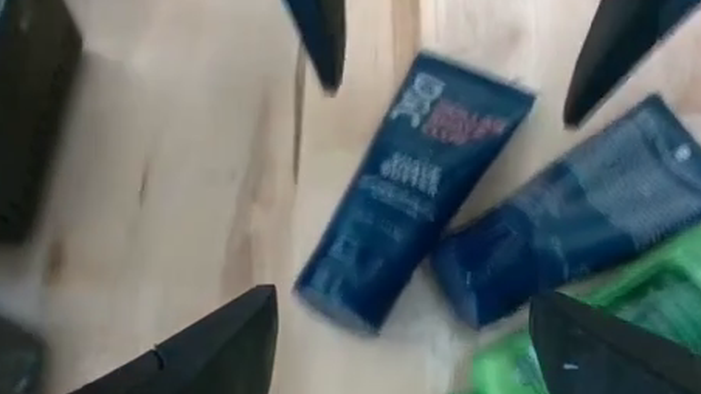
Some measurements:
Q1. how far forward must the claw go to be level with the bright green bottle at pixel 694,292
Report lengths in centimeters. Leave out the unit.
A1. 2.0

